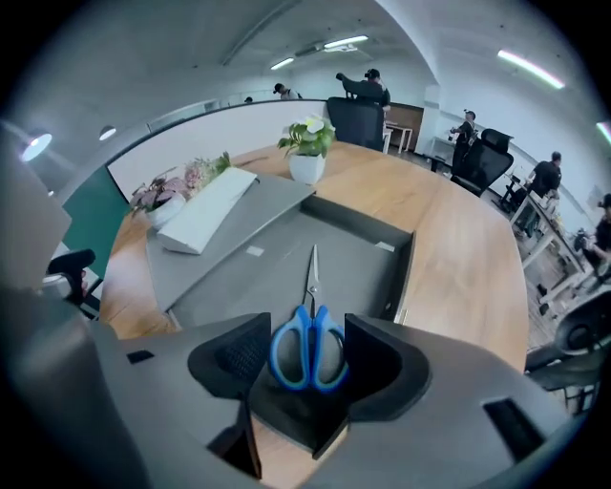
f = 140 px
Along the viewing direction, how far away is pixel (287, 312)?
137 mm.
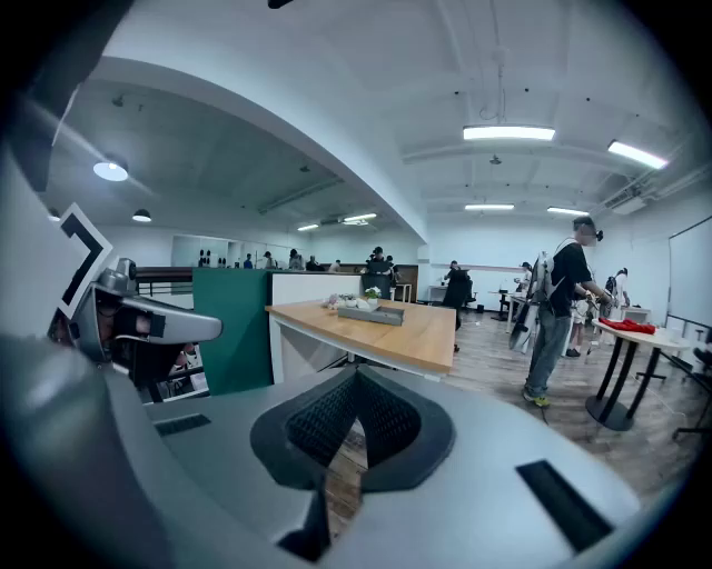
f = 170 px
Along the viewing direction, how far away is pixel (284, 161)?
3000 mm.
